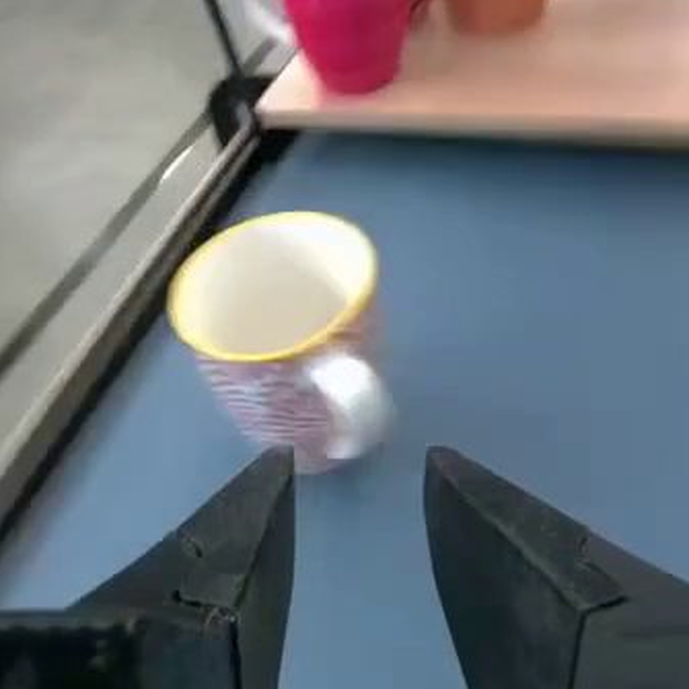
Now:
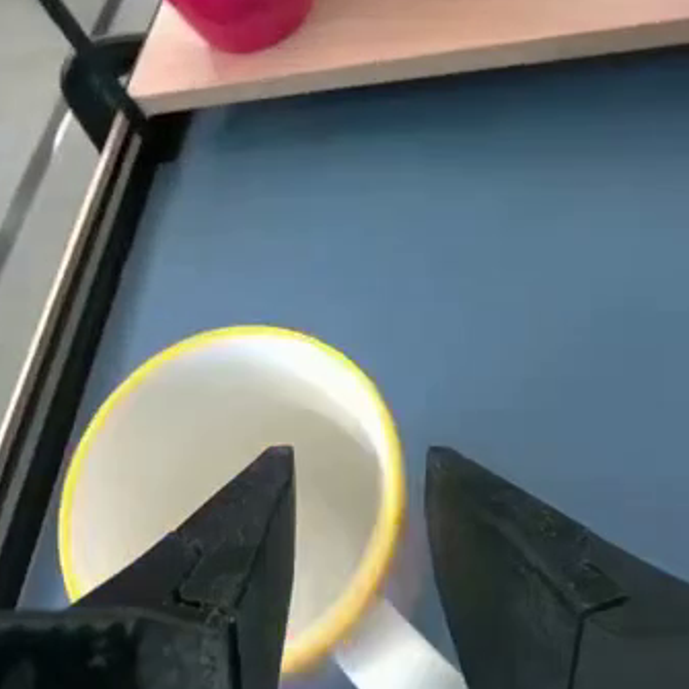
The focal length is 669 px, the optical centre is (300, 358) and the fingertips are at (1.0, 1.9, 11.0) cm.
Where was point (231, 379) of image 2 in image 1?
[275, 254]
